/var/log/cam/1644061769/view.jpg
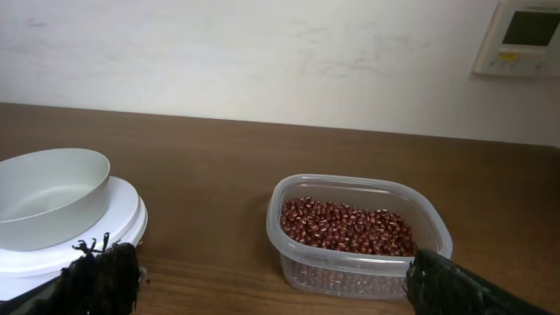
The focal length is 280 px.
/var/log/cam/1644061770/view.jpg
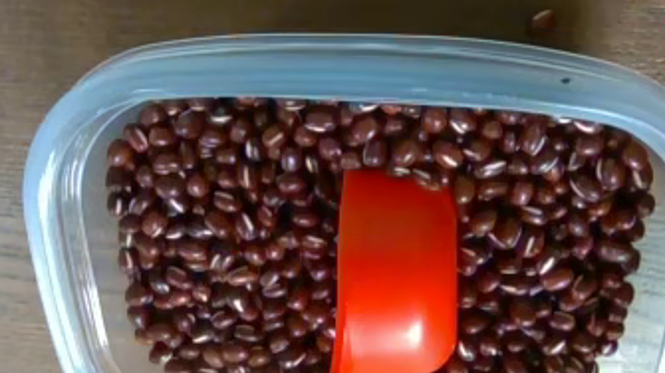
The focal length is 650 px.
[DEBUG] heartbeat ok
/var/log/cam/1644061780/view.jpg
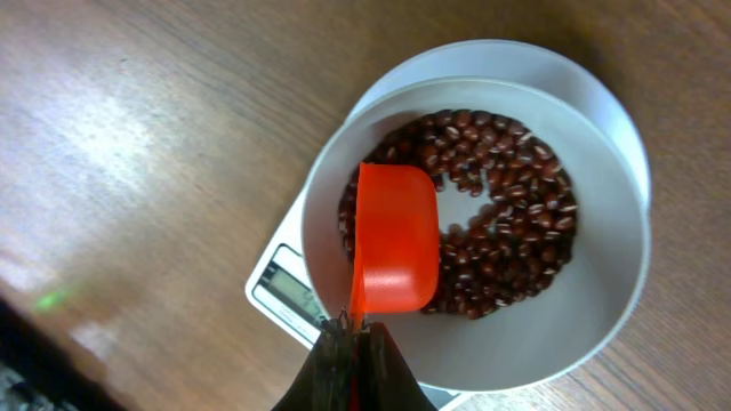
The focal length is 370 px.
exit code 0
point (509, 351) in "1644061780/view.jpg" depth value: 153 millimeters
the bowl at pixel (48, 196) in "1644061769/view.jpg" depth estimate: 309 millimeters
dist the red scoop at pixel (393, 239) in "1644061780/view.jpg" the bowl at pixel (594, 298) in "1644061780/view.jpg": 80 millimeters
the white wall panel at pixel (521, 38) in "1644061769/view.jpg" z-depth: 521 millimeters
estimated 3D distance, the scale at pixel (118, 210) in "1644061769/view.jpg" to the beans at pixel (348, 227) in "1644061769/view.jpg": 242 millimeters
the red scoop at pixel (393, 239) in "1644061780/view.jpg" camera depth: 121 millimeters
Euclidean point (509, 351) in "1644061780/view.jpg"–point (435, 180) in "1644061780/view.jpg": 77 millimeters
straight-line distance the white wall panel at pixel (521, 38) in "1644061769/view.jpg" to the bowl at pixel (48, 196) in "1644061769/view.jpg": 782 millimeters
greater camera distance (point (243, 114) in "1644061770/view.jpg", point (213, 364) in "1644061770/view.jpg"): point (213, 364) in "1644061770/view.jpg"
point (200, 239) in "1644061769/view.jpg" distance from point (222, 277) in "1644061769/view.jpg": 59 millimeters
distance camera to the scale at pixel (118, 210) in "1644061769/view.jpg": 302 millimeters
